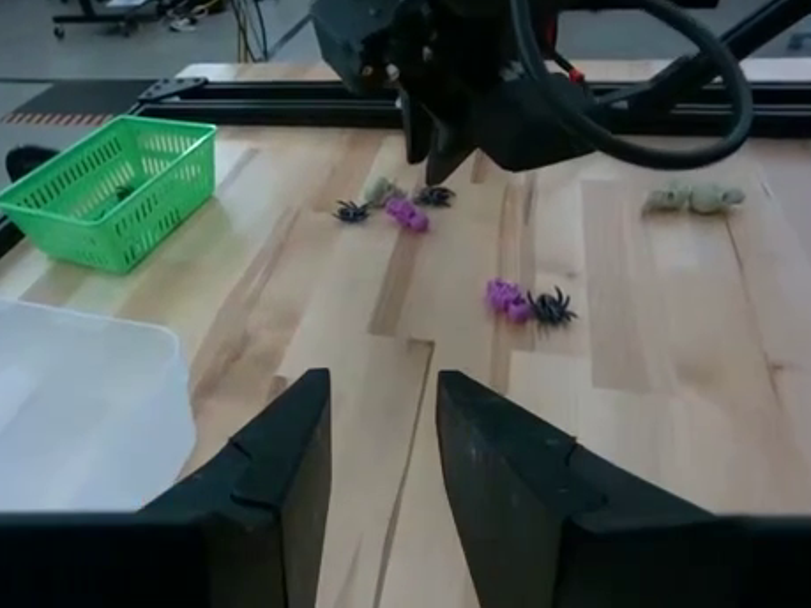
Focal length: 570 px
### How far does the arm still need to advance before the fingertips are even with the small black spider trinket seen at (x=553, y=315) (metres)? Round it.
0.22 meters

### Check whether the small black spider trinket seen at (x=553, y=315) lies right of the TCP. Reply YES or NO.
YES

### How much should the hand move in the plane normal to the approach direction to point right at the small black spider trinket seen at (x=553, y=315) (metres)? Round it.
right by 0.12 meters, down by 0.07 meters

